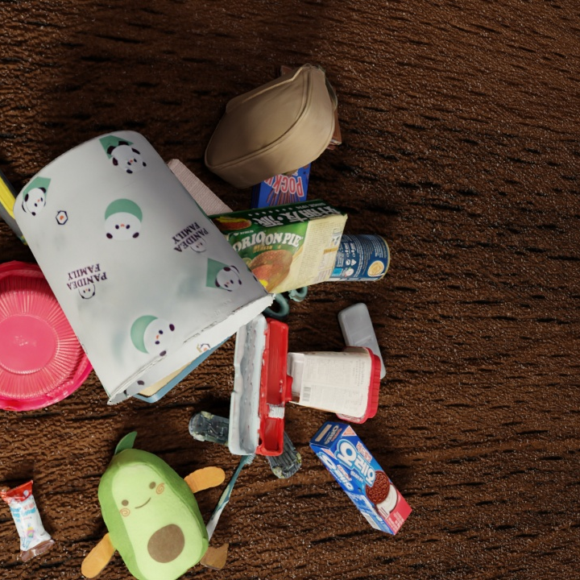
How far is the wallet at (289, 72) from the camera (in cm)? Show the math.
Edges: (286, 65), (339, 145)
Actual size ≈ 14.9 cm
Apparent size = √((339 − 286)² + (145 − 65)²) = 96 px
Focal length ≈ 740 px
Depth = focal length × actual size / apparent size = 740 × 14.9 / 96 = 114.9 cm
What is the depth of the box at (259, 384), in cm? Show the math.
Edges: (263, 315), (254, 454)
Actual size ≈ 20.0 cm
Apparent size = √((263 − 254)² + (454 − 315)²) = 139 px
Depth = focal length × actual size / apparent size = 740 × 20.0 / 139 = 106.5 cm
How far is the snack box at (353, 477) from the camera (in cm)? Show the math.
Edges: (321, 425), (399, 528)
Actual size ≈ 21.0 cm
Apparent size = √((399 − 321)² + (528 − 425)²) = 129 px
Depth = focal length × actual size / apparent size = 740 × 21.0 / 129 = 120.5 cm
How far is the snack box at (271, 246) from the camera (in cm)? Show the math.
Edges: (221, 232), (345, 215)
Actual size ≈ 17.6 cm
Apparent size = √((345 − 221)² + (232 − 215)²) = 125 px
Depth = focal length × actual size / apparent size = 740 × 17.6 / 125 = 104.2 cm
